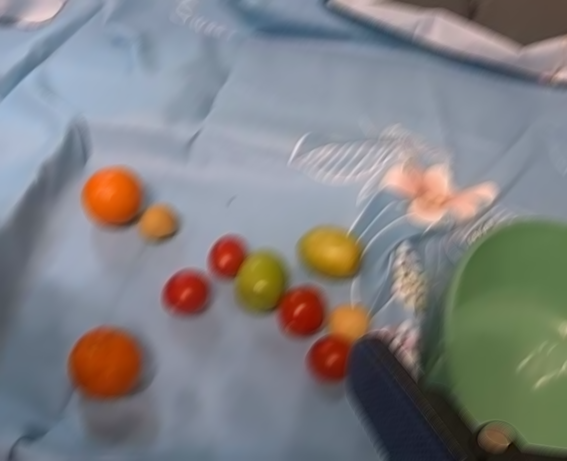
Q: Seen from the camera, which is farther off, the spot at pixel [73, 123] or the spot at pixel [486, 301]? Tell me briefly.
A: That would be the spot at pixel [73, 123].
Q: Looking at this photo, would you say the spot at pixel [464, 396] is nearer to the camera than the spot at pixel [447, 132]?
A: Yes.
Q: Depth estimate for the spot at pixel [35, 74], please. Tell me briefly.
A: Roughly 45.2 cm.
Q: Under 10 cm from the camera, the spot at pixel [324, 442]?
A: No.
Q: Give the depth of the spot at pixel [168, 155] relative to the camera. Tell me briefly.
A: Roughly 38.0 cm from the viewpoint.
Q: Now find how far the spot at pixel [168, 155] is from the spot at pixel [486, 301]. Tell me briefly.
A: Roughly 27.5 cm.
